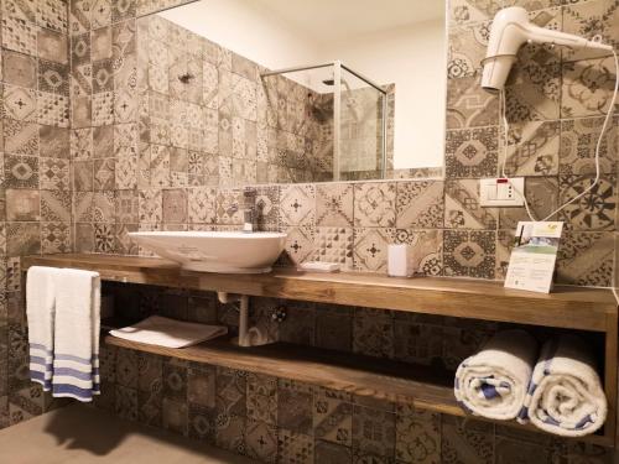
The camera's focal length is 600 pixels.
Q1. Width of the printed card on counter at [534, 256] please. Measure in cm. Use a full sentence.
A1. The printed card on counter at [534, 256] is roughly 10cm across.

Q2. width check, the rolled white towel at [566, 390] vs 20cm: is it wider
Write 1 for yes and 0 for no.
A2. 0

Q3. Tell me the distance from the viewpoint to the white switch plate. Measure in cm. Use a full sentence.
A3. The picture puts the white switch plate at a depth of 156cm.

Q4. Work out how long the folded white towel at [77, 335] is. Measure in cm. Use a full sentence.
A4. In real life, the folded white towel at [77, 335] is about 41cm long.

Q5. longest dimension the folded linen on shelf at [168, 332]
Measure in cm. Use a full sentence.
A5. From one end to the other, the folded linen on shelf at [168, 332] is roughly 39cm.

